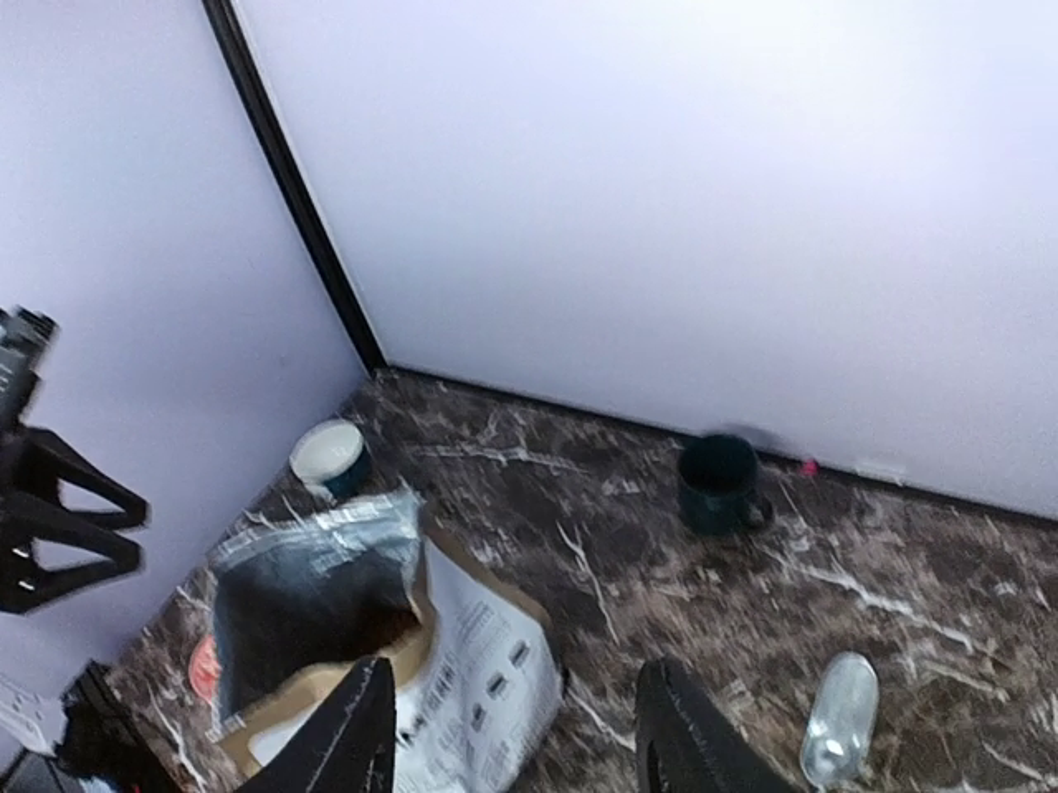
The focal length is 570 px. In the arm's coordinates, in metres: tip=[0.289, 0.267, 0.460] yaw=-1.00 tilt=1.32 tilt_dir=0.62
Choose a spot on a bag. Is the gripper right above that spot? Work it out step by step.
Bag: pixel (336, 587)
Where the gripper would land: below the image
Gap right in the image: about -0.172 m
Gap up in the image: about 0.154 m
Image right, in the arm's axes = (cos(yaw), sin(yaw)) = (cos(-1.00), sin(-1.00)) = (0.540, -0.841)
Image up, in the arm's axes = (-sin(yaw), cos(yaw)) = (0.841, 0.540)
Move = gap right * image right + gap up * image up = -0.172 * (0.540, -0.841) + 0.154 * (0.841, 0.540) = (0.037, 0.228) m
New position = tip + move = (0.289, 0.267) + (0.037, 0.228) = (0.326, 0.495) m
Length of the move = sqrt(0.037^2 + 0.228^2) = 0.231 m
Lined up (within 0.02 m)? 0.231 >= 0.02, so no
